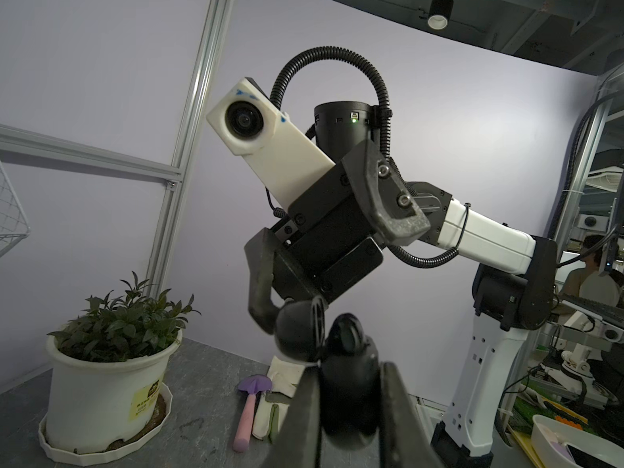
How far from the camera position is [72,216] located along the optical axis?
557mm

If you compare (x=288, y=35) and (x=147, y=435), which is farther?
(x=288, y=35)

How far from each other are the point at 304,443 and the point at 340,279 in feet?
0.33

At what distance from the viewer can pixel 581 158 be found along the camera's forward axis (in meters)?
0.59

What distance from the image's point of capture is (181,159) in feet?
2.51

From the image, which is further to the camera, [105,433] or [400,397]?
[105,433]

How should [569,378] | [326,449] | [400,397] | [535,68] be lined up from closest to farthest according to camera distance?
1. [400,397]
2. [326,449]
3. [535,68]
4. [569,378]

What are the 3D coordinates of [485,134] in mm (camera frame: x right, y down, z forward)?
(469, -252, 666)

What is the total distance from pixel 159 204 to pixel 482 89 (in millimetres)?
913

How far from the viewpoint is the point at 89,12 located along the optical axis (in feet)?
1.54

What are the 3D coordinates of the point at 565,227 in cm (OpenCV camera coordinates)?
(64.2, -1.6, 60.4)

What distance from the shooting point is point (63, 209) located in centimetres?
53.8

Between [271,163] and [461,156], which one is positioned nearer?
[271,163]

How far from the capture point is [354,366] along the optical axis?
0.08 m

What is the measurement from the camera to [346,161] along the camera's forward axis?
0.14 m

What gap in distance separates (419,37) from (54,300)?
994 millimetres

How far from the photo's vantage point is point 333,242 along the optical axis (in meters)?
0.16

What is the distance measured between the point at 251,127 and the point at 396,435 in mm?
150

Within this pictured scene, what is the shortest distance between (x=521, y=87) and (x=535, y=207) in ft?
1.00

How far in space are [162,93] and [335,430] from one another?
30.44 inches

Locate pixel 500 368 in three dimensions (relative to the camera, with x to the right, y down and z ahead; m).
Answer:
(0.272, 0.182, 0.357)

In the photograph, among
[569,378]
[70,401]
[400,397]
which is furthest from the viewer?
[569,378]

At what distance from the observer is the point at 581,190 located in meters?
0.59
